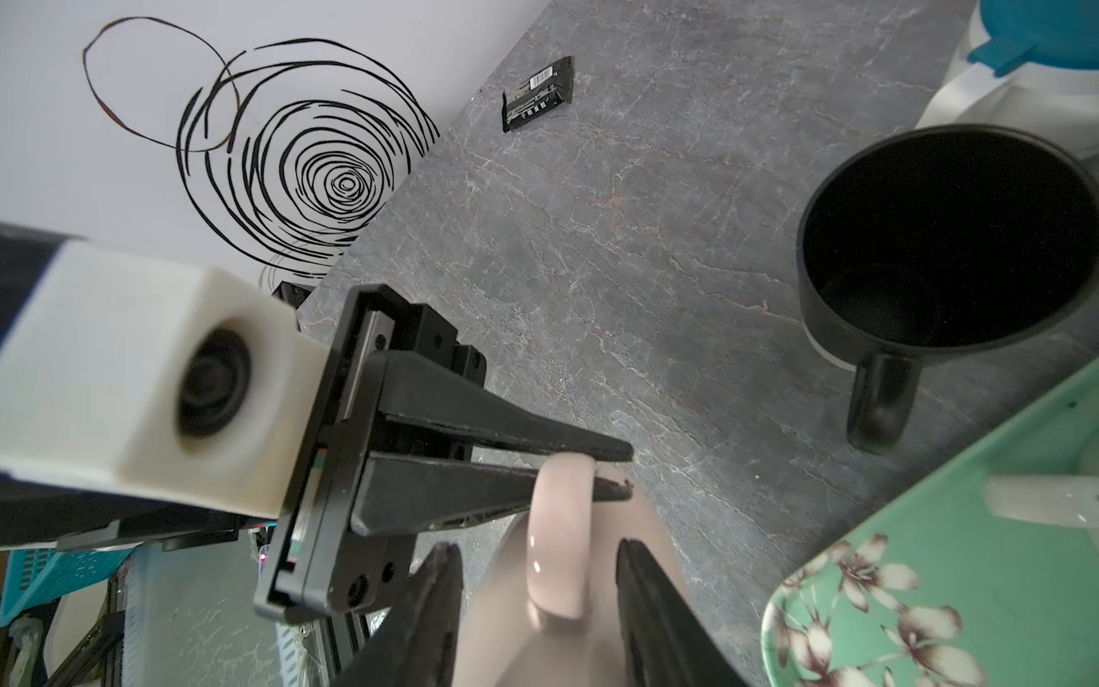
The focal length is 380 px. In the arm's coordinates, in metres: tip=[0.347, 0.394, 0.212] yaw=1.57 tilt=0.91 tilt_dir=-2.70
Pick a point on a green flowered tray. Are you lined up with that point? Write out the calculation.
Green flowered tray: pixel (952, 595)
Going straight down, the gripper lands at: (533, 560)
Offset right in the image: about 0.128 m
Offset up in the image: about -0.034 m
Image right, in the arm's axes = (cos(yaw), sin(yaw)) = (cos(1.57), sin(1.57)) = (0.001, 1.000)
Image up, in the arm's axes = (-sin(yaw), cos(yaw)) = (-1.000, 0.001)
Move = offset right * image right + offset up * image up = 0.128 * (0.001, 1.000) + (-0.034) * (-1.000, 0.001) = (0.034, 0.128) m
Goal = tip + move = (0.347, 0.394) + (0.034, 0.128) = (0.381, 0.522) m
Length of the move = sqrt(0.034^2 + 0.128^2) = 0.132 m
Lined up (within 0.02 m)? 0.132 >= 0.02, so no
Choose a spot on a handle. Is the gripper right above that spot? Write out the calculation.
Handle: pixel (887, 375)
Going straight down, the gripper lands at: (533, 560)
Offset right in the image: about 0.104 m
Offset up in the image: about 0.054 m
Image right, in the arm's axes = (cos(yaw), sin(yaw)) = (cos(1.57), sin(1.57)) = (0.001, 1.000)
Image up, in the arm's axes = (-sin(yaw), cos(yaw)) = (-1.000, 0.001)
Move = offset right * image right + offset up * image up = 0.104 * (0.001, 1.000) + 0.054 * (-1.000, 0.001) = (-0.054, 0.104) m
Goal = tip + move = (0.347, 0.394) + (-0.054, 0.104) = (0.293, 0.498) m
Length of the move = sqrt((-0.054)^2 + 0.104^2) = 0.117 m
Lined up (within 0.02 m)? 0.117 >= 0.02, so no
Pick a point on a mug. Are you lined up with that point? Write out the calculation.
Mug: pixel (948, 232)
Going straight down, the gripper lands at: (533, 560)
Offset right in the image: about 0.152 m
Offset up in the image: about 0.123 m
Image right, in the arm's axes = (cos(yaw), sin(yaw)) = (cos(1.57), sin(1.57)) = (0.001, 1.000)
Image up, in the arm's axes = (-sin(yaw), cos(yaw)) = (-1.000, 0.001)
Move = offset right * image right + offset up * image up = 0.152 * (0.001, 1.000) + 0.123 * (-1.000, 0.001) = (-0.123, 0.152) m
Goal = tip + move = (0.347, 0.394) + (-0.123, 0.152) = (0.224, 0.546) m
Length of the move = sqrt((-0.123)^2 + 0.152^2) = 0.196 m
Lined up (within 0.02 m)? 0.196 >= 0.02, so no
